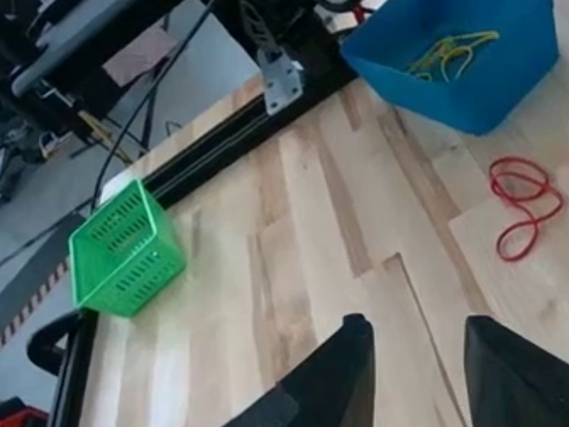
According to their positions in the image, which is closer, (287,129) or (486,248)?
(486,248)

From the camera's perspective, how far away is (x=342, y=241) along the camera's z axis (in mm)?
475

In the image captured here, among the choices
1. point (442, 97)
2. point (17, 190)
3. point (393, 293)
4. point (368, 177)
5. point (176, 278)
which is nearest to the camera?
point (393, 293)

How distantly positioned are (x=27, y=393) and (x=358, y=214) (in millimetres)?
2372

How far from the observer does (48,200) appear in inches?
149.58

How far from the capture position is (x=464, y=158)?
442 mm

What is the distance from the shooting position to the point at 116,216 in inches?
27.84

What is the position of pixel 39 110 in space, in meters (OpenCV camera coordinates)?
(-0.499, -0.210, 1.237)

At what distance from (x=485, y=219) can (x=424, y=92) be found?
0.125 m

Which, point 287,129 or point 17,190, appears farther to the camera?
point 17,190

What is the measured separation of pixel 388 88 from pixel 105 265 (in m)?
0.396

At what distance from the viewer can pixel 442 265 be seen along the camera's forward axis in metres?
0.389

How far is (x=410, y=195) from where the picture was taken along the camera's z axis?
456 millimetres

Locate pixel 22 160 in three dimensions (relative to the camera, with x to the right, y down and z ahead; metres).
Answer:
(-1.986, -0.403, 4.600)

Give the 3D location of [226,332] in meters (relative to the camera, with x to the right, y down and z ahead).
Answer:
(-0.051, 0.107, 0.499)

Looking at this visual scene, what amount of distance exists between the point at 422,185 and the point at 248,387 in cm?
21.8

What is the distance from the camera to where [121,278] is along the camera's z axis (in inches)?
22.90

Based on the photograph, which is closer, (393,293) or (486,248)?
(486,248)

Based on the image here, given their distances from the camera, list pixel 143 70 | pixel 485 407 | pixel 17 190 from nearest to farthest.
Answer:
pixel 485 407, pixel 143 70, pixel 17 190

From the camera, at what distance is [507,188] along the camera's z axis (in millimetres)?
393

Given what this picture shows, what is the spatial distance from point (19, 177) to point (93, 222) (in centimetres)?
417.7

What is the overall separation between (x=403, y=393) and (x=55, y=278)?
294.1cm

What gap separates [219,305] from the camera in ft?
1.733
